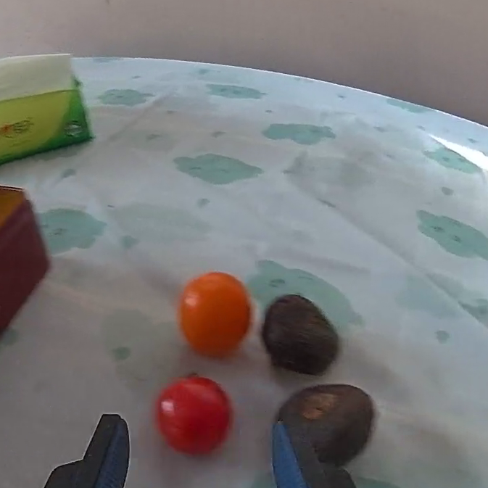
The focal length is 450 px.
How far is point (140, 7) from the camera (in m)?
0.705
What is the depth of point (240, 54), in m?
0.699
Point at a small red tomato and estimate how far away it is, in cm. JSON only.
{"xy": [194, 413], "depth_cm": 16.6}
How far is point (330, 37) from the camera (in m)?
0.609
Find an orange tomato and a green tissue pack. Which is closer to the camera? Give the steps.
Orange tomato: at (214, 314), depth ≈ 19.2 cm
Green tissue pack: at (15, 125), depth ≈ 33.6 cm
Comparison: 19.2 < 33.6
Answer: orange tomato
